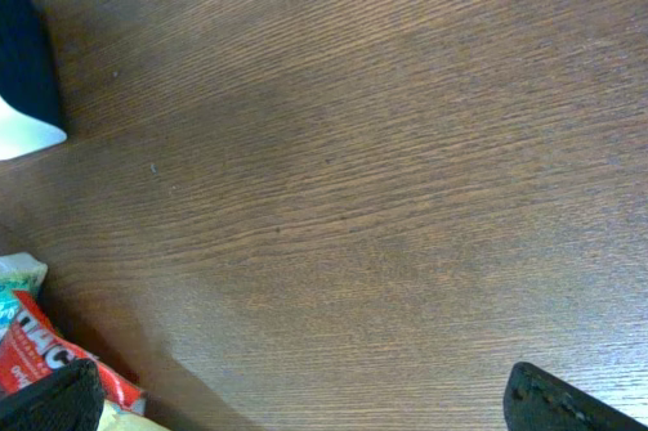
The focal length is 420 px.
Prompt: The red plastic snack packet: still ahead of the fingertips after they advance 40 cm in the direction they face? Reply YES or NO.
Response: NO

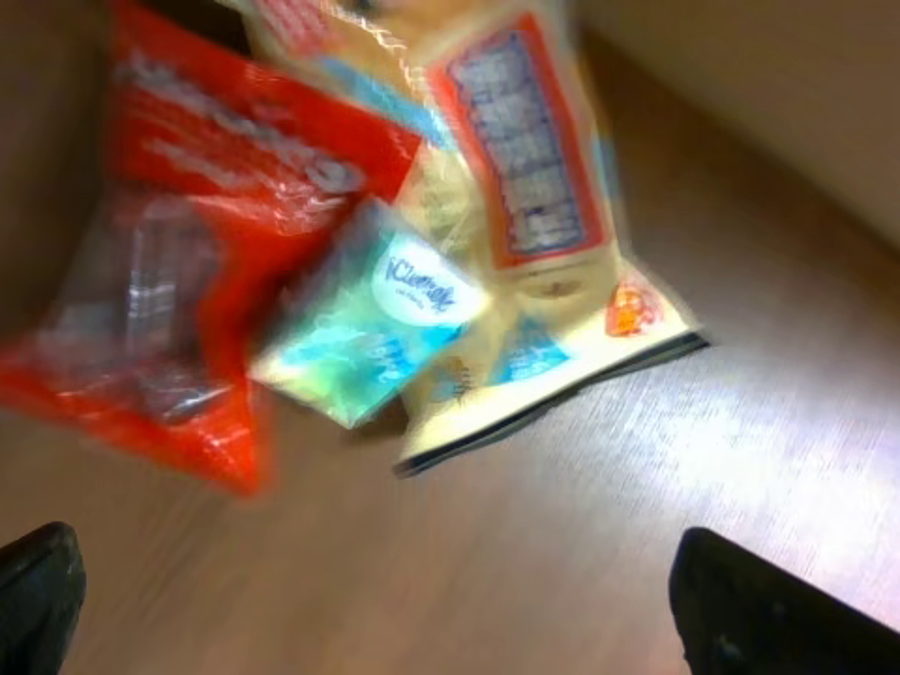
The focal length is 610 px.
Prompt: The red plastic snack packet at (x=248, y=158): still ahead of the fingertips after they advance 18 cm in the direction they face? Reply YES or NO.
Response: NO

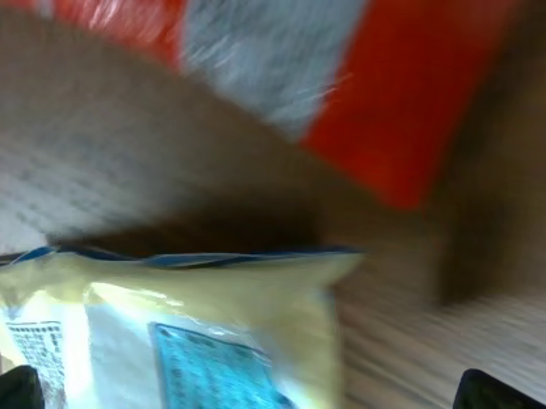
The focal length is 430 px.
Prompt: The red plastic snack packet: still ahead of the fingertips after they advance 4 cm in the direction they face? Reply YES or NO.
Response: NO

